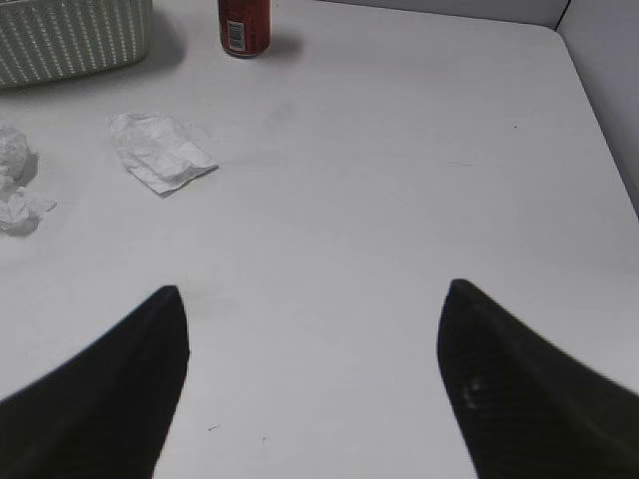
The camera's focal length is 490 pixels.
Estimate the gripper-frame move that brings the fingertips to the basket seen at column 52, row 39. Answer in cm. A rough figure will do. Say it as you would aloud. left twenty-two centimetres, up four centimetres, forward thirty-seven centimetres
